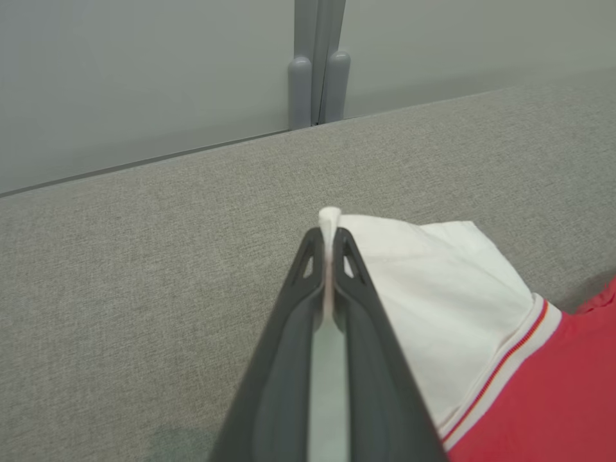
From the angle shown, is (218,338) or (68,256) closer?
(218,338)

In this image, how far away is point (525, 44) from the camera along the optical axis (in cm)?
59.5

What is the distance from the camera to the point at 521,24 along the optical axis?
547 mm

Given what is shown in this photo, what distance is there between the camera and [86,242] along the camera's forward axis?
205 millimetres

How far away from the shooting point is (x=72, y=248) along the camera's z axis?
7.99 inches

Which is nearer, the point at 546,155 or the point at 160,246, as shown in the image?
the point at 160,246

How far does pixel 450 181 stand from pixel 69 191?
0.29 m

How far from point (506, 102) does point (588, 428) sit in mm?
282

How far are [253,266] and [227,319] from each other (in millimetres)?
35

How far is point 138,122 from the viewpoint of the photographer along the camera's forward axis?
0.49m

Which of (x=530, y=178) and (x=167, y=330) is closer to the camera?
(x=167, y=330)

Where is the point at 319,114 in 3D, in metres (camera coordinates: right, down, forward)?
(0.023, -0.227, 0.597)

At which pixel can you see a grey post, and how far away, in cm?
(319, 77), 52.5 cm

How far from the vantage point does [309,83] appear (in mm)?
518

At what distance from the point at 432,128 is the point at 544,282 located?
0.15 metres

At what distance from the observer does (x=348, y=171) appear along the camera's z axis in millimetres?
241

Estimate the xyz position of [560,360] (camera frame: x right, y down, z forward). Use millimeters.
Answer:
(149, 77, 176)

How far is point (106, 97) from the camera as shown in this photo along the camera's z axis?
0.44 meters
